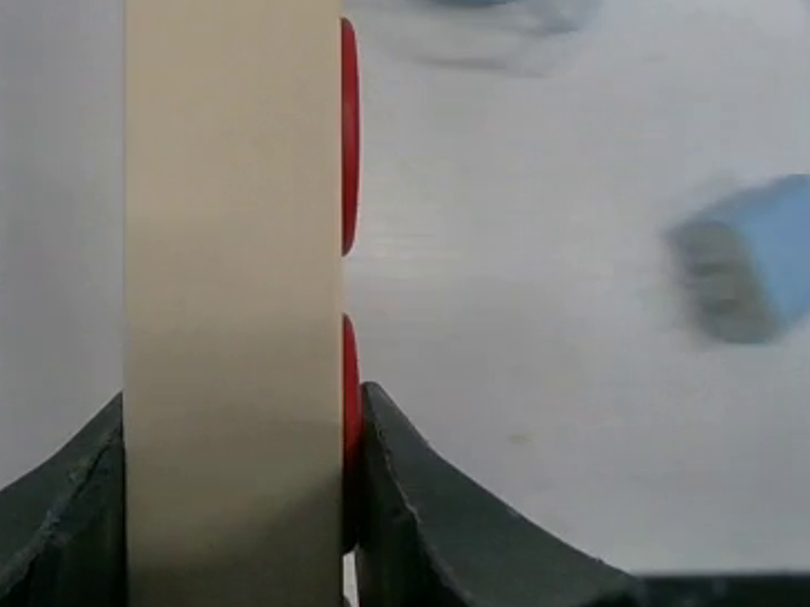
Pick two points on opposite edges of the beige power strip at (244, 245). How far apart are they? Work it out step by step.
True size ~ 2.4 cm
Endpoints: (125, 245), (339, 245)
Size in pixels = 339 - 125 = 214 px
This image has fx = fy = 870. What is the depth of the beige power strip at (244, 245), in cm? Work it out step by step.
Distance from the camera = focal length * true size / size in pixels = 870 * 2.4 / 214 = 9.8 cm
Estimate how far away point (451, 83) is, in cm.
26.2
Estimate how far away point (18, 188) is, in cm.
21.0
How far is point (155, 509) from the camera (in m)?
0.098
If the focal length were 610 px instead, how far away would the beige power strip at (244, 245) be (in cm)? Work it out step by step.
Distance from the camera = focal length * true size / size in pixels = 610 * 2.4 / 214 = 6.8 cm
